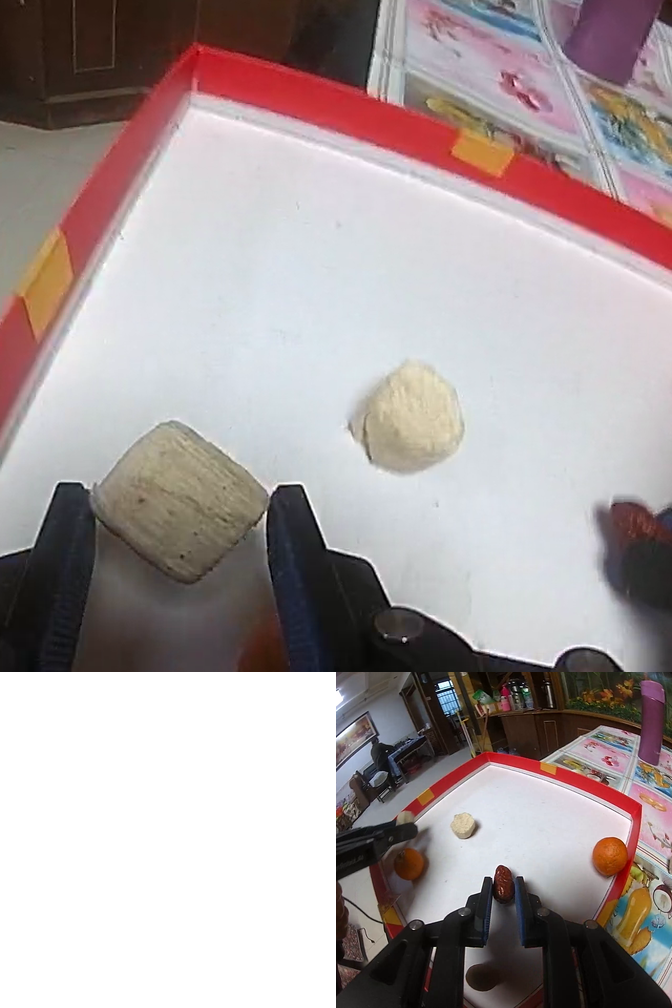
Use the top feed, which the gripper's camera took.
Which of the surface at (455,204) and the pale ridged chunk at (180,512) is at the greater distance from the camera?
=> The surface at (455,204).
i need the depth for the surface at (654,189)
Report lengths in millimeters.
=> 367 millimeters.
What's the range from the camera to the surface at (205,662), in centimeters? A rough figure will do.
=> 13 centimeters.
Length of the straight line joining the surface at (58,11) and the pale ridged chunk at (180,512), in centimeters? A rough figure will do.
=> 147 centimeters.
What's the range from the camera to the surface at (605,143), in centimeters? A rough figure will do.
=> 39 centimeters.
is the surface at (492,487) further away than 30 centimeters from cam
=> No.
